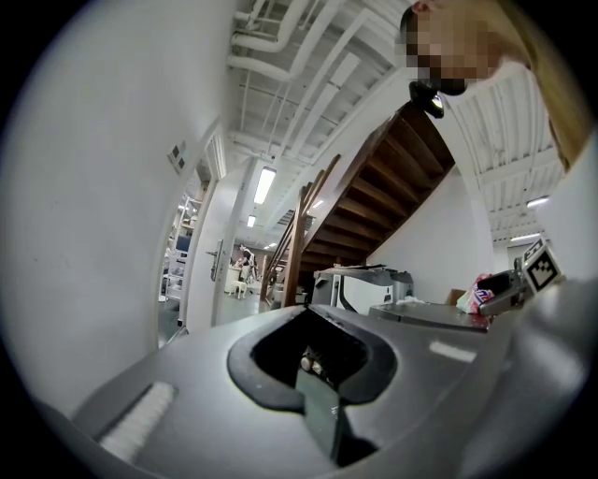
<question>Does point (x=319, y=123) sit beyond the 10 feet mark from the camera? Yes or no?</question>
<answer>No.</answer>
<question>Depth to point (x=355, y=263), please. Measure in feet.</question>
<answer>Seen from the camera, point (x=355, y=263) lies at a depth of 8.1 feet.</answer>
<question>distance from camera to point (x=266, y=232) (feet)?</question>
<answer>Point (x=266, y=232) appears at a camera distance of 12.5 feet.</answer>
